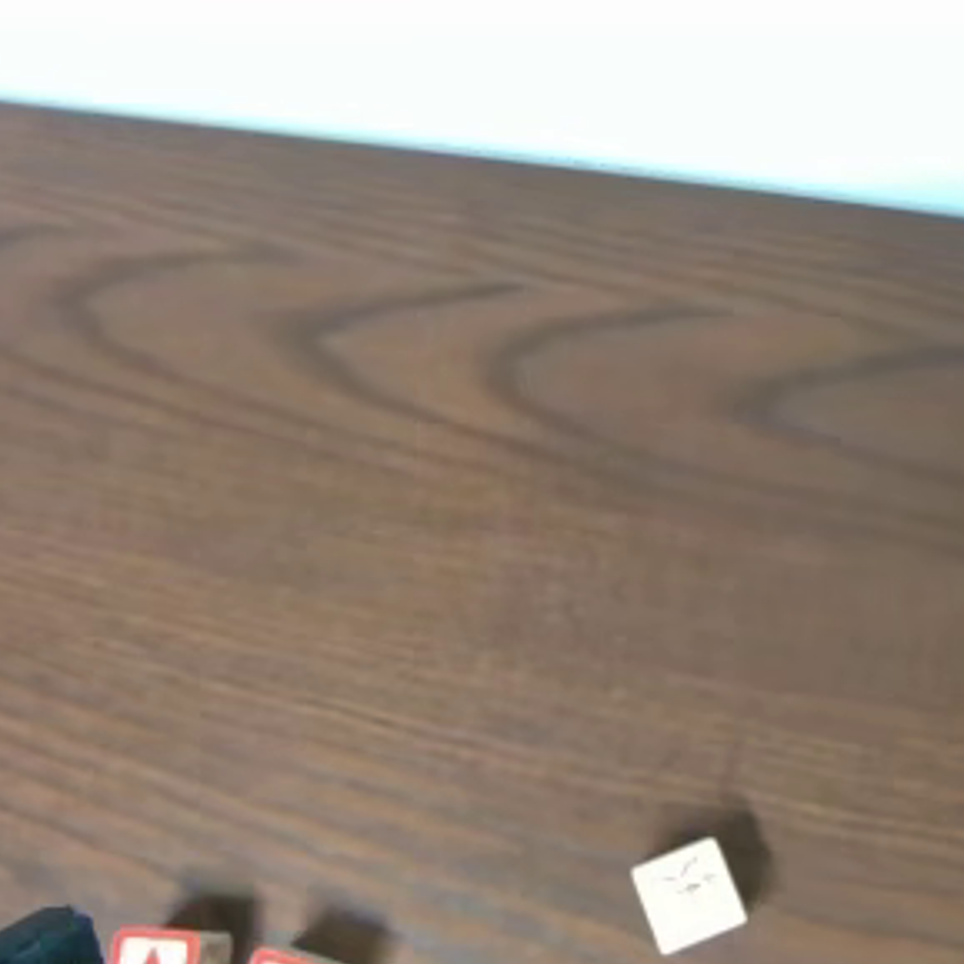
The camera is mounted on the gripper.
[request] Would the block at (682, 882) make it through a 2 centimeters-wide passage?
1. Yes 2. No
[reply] 2
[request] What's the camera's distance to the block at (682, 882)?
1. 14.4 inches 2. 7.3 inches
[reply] 1
